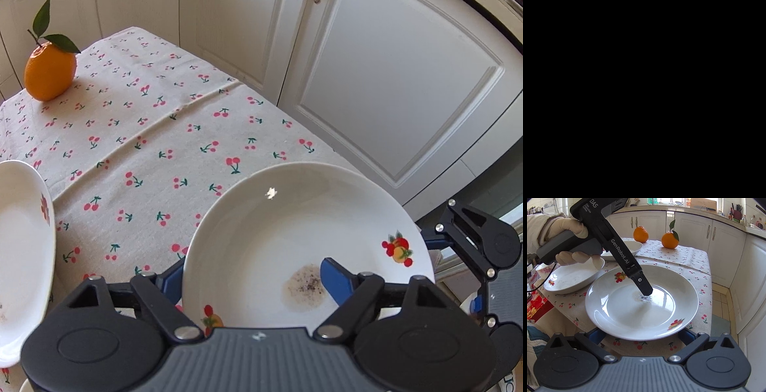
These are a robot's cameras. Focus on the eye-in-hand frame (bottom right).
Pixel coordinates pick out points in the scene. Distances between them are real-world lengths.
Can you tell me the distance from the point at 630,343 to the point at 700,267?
1.080 ft

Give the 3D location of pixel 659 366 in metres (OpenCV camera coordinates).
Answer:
(0.009, 0.034, 0.050)

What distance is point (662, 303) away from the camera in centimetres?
17.7

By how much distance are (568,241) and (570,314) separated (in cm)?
13.0

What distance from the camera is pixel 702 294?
0.717 feet

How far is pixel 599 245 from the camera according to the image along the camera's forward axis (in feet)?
0.50

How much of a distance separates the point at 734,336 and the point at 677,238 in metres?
0.82

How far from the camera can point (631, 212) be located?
0.99 metres

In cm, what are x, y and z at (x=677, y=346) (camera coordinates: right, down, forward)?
(4.8, 6.2, 13.7)

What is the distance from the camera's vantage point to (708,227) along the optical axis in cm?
75.3

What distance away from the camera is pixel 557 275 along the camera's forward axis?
10.33 inches

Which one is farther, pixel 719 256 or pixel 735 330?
pixel 719 256

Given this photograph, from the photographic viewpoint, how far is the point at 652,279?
236 millimetres

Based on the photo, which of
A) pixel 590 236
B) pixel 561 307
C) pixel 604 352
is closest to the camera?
pixel 604 352

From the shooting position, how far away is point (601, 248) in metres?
0.16

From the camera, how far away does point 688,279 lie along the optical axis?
268 mm

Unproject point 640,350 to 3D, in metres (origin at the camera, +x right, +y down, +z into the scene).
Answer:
(-0.002, 0.064, 0.134)

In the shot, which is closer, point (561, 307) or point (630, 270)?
point (630, 270)

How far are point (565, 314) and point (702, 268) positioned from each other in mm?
404

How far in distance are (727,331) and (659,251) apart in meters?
0.86

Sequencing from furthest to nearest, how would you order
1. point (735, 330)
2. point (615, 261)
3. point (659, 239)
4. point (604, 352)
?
1. point (659, 239)
2. point (735, 330)
3. point (615, 261)
4. point (604, 352)

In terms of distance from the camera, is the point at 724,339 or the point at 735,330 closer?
the point at 724,339

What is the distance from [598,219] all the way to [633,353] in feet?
0.59
